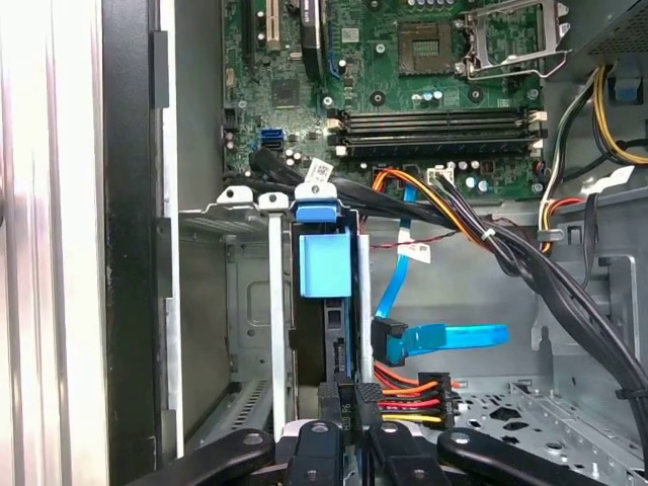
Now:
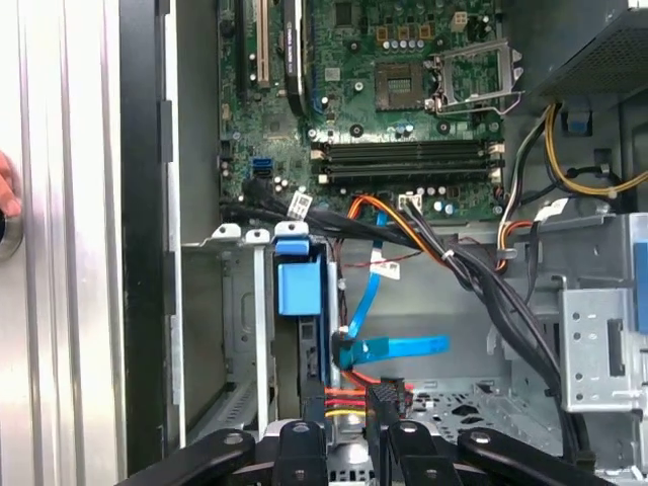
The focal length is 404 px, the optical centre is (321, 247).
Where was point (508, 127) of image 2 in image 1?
[548, 95]
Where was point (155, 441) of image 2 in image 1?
[147, 454]
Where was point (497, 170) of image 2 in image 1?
[539, 141]
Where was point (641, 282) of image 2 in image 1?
out of view
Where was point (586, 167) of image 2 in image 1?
[636, 140]
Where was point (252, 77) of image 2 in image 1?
[260, 36]
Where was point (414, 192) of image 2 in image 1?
[444, 166]
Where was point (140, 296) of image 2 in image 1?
[126, 272]
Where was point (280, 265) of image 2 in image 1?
[302, 236]
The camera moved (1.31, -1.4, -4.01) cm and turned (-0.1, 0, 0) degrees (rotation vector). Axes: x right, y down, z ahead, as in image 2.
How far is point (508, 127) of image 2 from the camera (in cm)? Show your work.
In image 1: (548, 95)
Lens distortion: small
Corrected for the turn = (548, 95) rotated by (0.1, 0, 0) degrees = (548, 94)
Parallax in x = 548 - 508 = 40 px
Pixels from centre = 548 - 321 = 227 px
Depth = (focal length · move right - pixels from centre · move ahead) / parallax = (404 · 1.31 - 227 · (-4.01)) / 40 = (529.24 - (-910.27)) / 40 = 1439.51 / 40 = 36.0 cm
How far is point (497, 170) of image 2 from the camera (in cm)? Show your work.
In image 1: (539, 141)
Lens distortion: small
Corrected for the turn = (539, 141) rotated by (0.1, 0, 0) degrees = (539, 140)
Parallax in x = 539 - 497 = 42 px
Pixels from centre = 539 - 321 = 218 px
Depth = (focal length · move right - pixels from centre · move ahead) / parallax = (404 · 1.31 - 218 · (-4.01)) / 42 = (529.24 - (-874.18)) / 42 = 1403.42 / 42 = 33.4 cm
